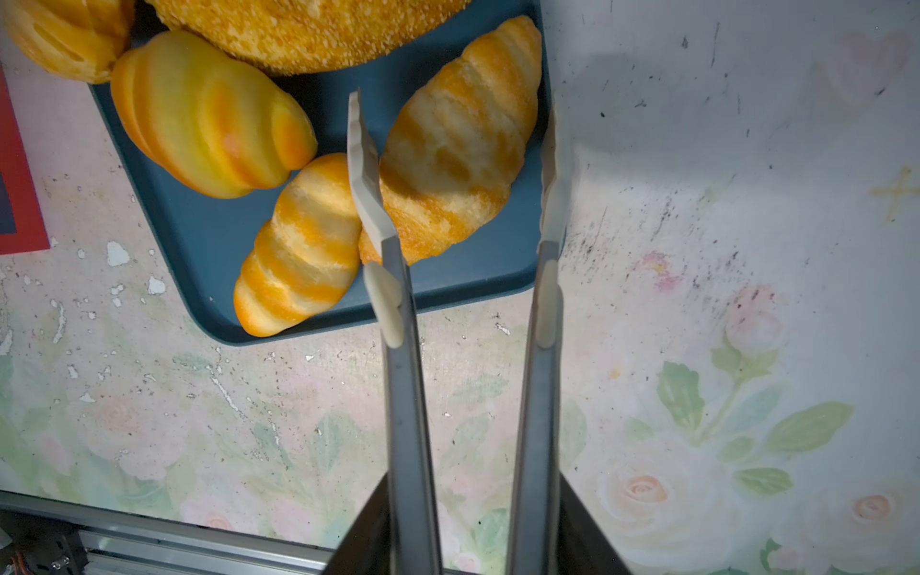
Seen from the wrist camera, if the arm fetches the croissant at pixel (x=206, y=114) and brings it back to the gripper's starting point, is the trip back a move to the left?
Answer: no
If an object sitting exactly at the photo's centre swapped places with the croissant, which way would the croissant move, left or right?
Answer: right
